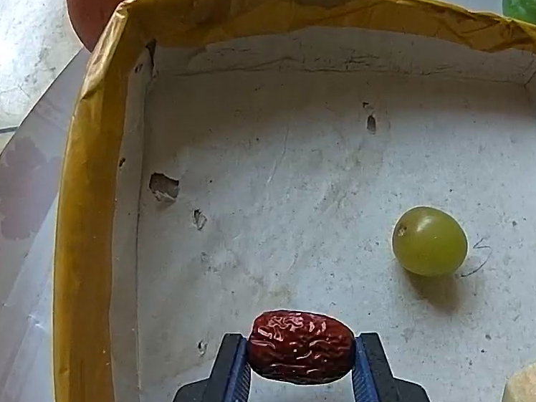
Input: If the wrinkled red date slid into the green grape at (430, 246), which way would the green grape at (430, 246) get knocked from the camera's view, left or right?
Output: right
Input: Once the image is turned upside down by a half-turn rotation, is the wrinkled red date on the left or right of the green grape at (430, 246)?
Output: right
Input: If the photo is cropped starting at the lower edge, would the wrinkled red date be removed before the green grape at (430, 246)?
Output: yes
